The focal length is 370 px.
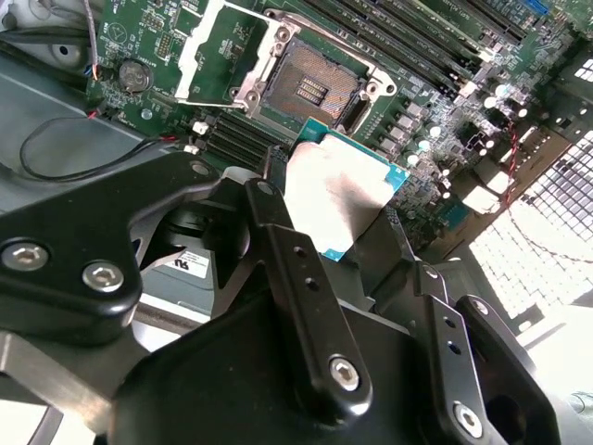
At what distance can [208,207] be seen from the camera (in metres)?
0.103

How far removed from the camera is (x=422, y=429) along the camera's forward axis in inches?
2.74

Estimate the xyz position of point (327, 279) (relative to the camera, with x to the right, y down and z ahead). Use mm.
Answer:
(7, 14, 84)

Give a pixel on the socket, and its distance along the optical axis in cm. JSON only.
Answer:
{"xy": [311, 90], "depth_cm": 25.7}

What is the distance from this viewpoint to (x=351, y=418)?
0.060 metres

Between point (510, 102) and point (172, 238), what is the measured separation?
0.260 metres

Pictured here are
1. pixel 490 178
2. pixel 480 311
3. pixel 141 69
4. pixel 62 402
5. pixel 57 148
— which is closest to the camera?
pixel 62 402

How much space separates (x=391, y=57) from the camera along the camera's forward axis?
0.243 metres

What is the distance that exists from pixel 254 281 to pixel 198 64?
0.207 meters

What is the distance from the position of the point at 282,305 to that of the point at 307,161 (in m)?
0.078

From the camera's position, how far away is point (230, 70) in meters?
0.252

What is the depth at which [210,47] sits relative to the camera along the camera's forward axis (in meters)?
0.244

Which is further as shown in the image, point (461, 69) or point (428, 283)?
point (461, 69)

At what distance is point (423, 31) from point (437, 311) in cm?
20.4

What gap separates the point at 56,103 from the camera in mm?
258

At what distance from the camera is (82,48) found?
0.259 metres

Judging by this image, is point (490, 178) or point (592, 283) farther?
point (490, 178)

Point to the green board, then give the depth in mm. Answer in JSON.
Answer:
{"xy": [125, 32], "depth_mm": 240}

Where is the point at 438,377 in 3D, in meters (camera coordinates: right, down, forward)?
(0.030, 0.033, 0.075)
